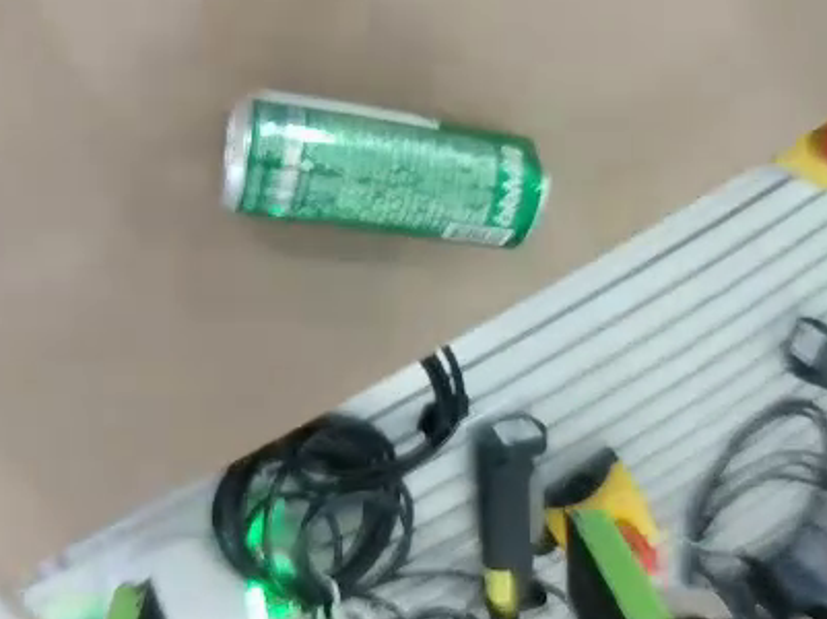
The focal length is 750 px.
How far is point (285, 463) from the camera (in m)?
0.516
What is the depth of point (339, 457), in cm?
53.4
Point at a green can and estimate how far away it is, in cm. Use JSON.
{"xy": [308, 159], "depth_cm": 27.7}
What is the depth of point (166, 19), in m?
0.287
